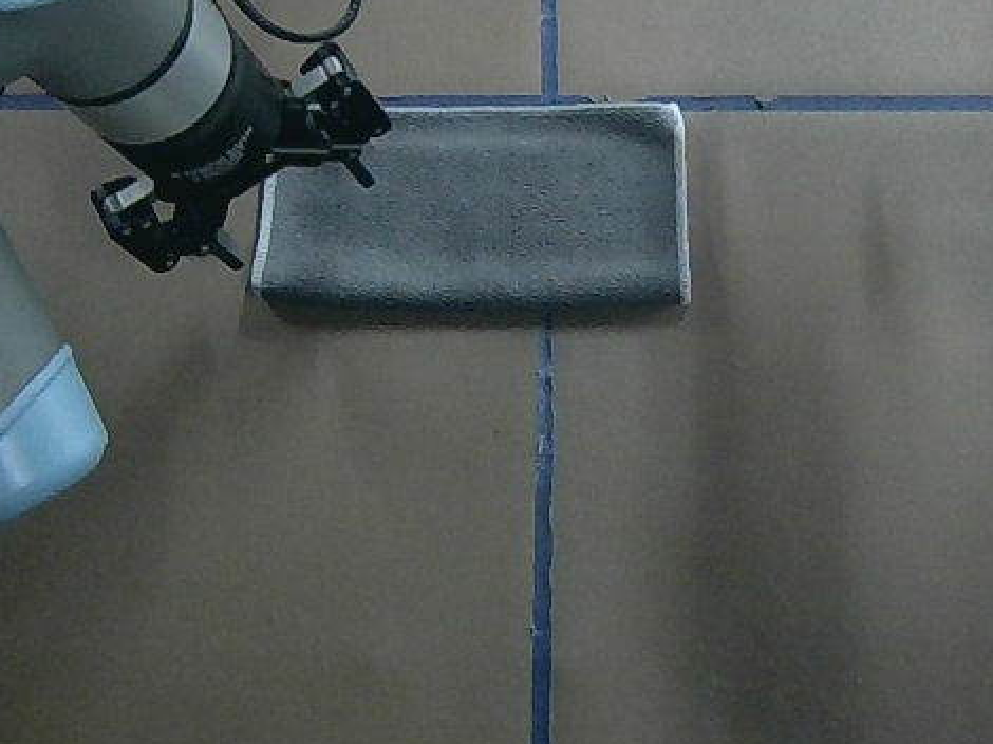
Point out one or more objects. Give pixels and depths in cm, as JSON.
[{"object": "pink towel white edge", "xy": [474, 203], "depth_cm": 86.2}]
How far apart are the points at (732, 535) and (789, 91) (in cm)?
27.4
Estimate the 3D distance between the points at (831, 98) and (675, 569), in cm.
30.2
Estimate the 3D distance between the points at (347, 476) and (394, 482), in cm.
2.6
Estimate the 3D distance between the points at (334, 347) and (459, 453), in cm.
9.6
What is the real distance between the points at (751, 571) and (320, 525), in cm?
23.6
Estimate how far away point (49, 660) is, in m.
0.781
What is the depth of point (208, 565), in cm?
79.7
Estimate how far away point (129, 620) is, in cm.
78.9
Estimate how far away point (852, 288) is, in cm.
85.8
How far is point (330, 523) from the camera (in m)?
0.807
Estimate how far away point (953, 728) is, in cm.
77.0
